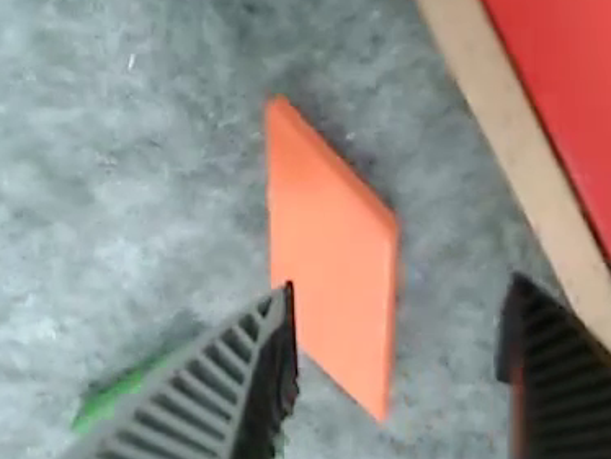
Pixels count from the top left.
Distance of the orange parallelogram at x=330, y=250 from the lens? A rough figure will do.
About 6 inches.
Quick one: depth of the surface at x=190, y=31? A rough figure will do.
About 6 inches.
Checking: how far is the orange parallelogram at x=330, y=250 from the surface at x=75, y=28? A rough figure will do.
About 3 inches.
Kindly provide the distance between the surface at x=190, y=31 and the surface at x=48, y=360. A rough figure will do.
About 3 inches.
